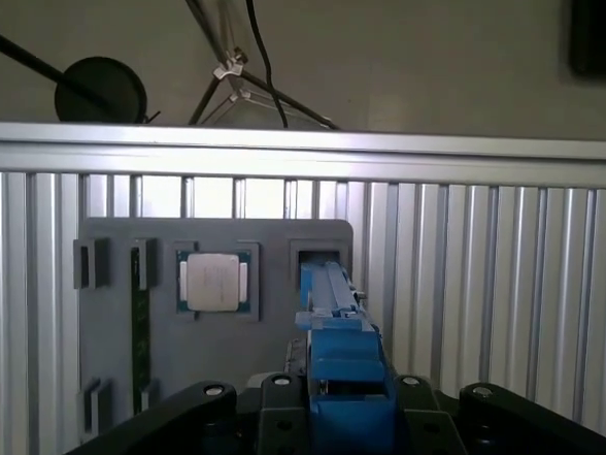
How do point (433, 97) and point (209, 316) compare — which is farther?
point (433, 97)

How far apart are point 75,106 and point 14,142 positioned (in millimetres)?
852

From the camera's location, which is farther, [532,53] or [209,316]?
[532,53]

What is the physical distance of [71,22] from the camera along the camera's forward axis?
42.77 inches

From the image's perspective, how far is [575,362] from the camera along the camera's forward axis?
0.331 meters

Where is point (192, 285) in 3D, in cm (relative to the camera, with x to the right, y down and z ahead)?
(-8.0, 4.2, 29.3)

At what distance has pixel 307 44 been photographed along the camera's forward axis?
112.4 cm

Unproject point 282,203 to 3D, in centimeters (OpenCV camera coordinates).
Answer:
(-1.6, -1.8, 31.6)

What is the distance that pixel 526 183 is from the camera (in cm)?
33.0

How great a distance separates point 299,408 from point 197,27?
1.201 metres

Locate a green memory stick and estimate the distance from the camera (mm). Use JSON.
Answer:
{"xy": [140, 327], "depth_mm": 294}

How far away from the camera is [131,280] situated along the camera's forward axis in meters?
0.281

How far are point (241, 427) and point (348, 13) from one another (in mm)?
1220

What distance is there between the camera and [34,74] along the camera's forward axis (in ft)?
3.580

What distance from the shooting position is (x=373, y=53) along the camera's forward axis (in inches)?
44.70

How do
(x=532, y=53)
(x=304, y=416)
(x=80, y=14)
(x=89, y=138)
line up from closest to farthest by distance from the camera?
(x=304, y=416)
(x=89, y=138)
(x=80, y=14)
(x=532, y=53)

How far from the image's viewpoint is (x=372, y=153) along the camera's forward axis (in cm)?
32.1

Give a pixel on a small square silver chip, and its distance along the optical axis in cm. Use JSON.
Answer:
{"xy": [214, 281], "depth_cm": 29.4}

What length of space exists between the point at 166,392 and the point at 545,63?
4.304 ft
